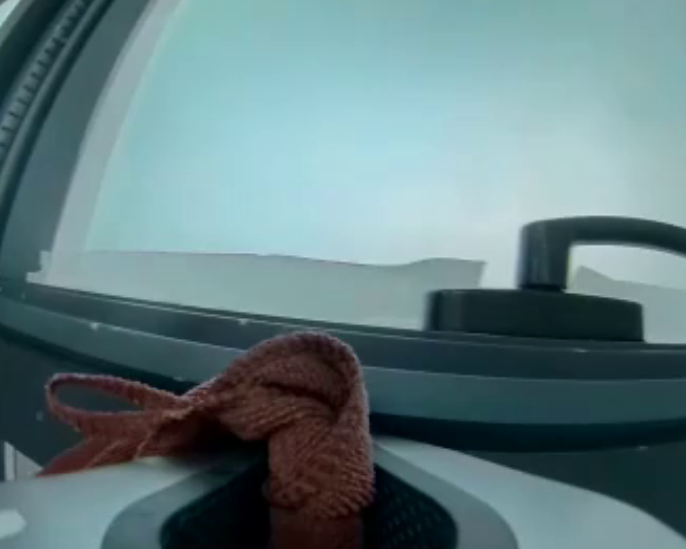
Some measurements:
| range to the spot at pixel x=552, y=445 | 9.9 centimeters |
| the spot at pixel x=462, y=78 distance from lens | 21.0 centimeters |
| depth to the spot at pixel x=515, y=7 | 22.2 centimeters |
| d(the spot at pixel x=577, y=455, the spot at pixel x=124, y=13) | 52.5 centimeters |
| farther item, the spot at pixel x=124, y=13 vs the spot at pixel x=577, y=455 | the spot at pixel x=124, y=13 |
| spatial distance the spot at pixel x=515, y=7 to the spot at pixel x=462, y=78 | 12.0 centimeters |
